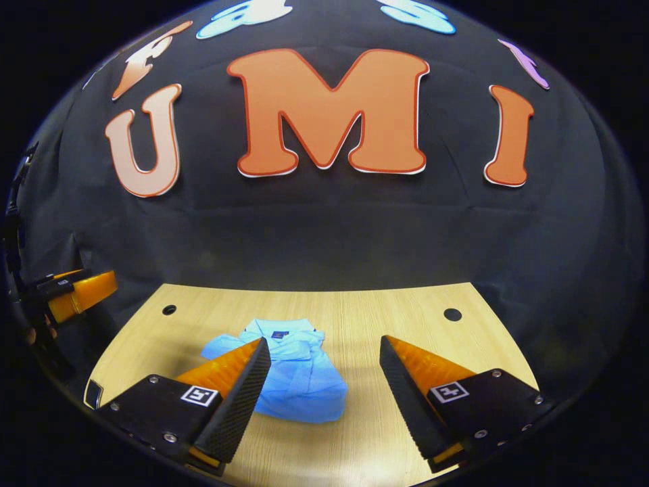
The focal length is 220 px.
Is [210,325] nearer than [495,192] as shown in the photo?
No

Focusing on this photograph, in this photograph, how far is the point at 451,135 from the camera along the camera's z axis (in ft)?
1.034

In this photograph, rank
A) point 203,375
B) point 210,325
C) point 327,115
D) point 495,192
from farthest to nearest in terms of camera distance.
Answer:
point 210,325, point 495,192, point 327,115, point 203,375

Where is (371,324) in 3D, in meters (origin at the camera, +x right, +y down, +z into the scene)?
(0.119, 0.229, 0.499)

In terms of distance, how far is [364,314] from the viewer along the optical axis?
0.537 meters

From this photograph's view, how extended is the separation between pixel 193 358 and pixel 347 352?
14.59 inches

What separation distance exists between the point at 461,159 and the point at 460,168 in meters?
0.021

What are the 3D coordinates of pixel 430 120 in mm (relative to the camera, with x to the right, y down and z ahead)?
(196, -256, 301)

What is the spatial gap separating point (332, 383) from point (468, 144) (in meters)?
0.598

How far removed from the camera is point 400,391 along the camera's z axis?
0.282 ft

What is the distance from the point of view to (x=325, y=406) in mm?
281

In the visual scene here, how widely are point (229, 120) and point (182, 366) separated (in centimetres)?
61.3

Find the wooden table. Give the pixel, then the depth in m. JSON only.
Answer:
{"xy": [426, 331], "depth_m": 0.447}

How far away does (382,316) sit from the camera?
52.4cm

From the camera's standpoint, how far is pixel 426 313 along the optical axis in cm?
51.2

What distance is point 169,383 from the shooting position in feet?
0.193

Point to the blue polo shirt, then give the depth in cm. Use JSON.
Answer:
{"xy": [298, 372], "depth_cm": 36.0}

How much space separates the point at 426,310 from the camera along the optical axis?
525mm

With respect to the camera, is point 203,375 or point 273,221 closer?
point 203,375
